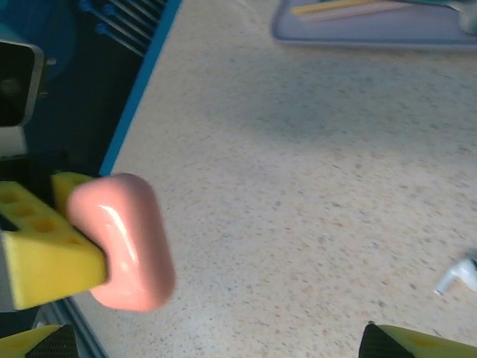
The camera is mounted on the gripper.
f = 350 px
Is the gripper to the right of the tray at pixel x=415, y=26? No
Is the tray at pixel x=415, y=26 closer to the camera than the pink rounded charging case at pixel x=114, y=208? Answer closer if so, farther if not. Farther
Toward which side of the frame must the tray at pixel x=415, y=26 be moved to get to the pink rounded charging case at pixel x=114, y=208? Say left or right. Left
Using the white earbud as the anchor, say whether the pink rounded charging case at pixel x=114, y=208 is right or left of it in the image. Left
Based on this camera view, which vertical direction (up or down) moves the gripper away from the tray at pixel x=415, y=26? Down
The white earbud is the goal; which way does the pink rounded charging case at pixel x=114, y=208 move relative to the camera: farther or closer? Farther
